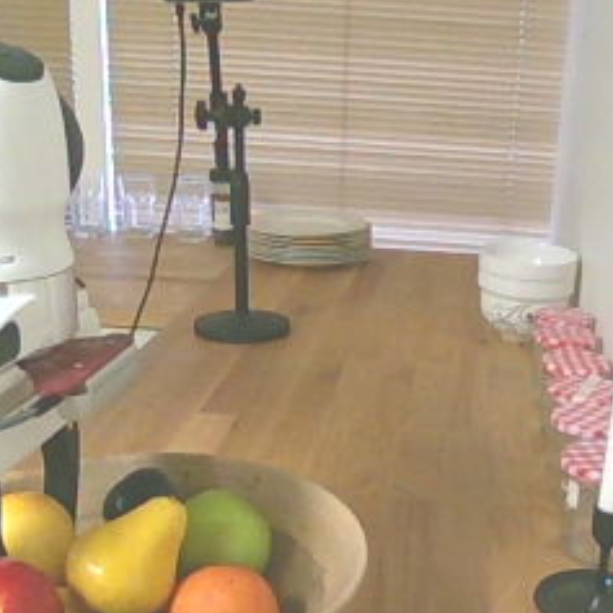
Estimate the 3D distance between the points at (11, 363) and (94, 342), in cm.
12.5
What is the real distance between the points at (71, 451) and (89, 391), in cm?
4.5
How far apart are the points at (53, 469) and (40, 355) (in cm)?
12.4
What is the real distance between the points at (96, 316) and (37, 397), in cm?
9.0
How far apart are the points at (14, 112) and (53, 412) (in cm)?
20.8
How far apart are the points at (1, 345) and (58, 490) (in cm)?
18.0
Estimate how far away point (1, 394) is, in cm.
62.4
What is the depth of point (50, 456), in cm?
72.6
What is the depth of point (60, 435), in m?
0.718
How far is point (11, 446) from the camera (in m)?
0.637
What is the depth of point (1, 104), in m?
0.564
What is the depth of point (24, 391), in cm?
64.8
